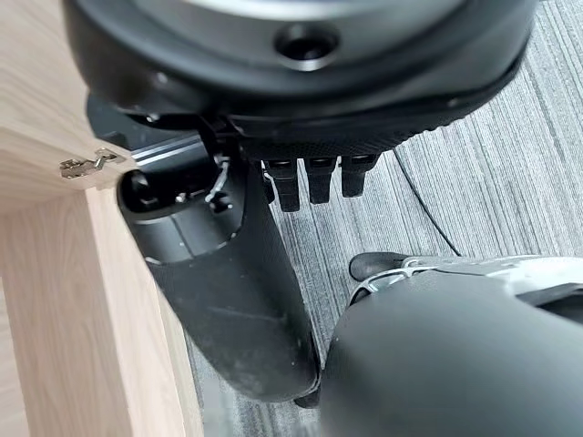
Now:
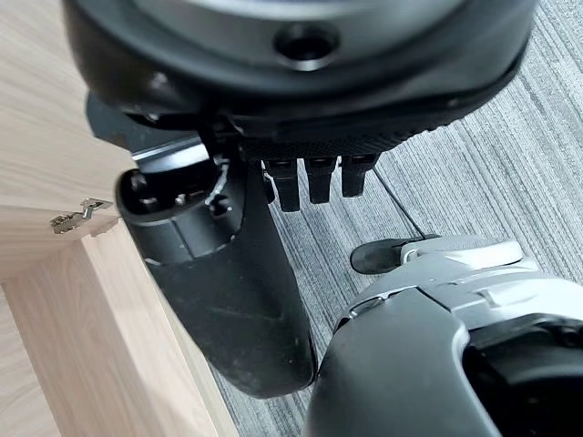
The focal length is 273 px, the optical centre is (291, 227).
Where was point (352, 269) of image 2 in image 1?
[349, 275]
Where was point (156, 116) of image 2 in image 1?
on the gripper
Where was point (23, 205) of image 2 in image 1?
[38, 138]
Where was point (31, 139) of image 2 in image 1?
[64, 70]
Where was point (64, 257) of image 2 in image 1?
[63, 204]
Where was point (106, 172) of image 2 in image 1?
hidden
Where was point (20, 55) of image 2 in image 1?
out of view
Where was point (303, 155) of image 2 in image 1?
on the gripper
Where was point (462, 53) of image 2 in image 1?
on the gripper
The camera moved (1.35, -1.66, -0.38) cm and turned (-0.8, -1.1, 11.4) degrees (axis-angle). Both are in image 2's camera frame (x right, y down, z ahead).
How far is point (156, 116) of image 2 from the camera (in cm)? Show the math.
In image 1: it moves with the camera, so can't triangulate
Estimated depth ~ 4.9 cm
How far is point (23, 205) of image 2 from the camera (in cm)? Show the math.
In image 1: (38, 138)
Lens distortion: small
Corrected for the turn = (38, 138) rotated by (0.8, 1.1, -11.4) degrees = (34, 186)
Disparity in y = 186 - 205 = -19 px
Pixels from centre = 186 - 227 = -41 px
Depth = (focal length * move down - pixels from centre * move ahead) / disparity = (273 * (-1.66) - (-41) * (-0.38)) / (-19) = (-453.18 - 15.58) / (-19) = -468.76 / (-19) = 24.7 cm
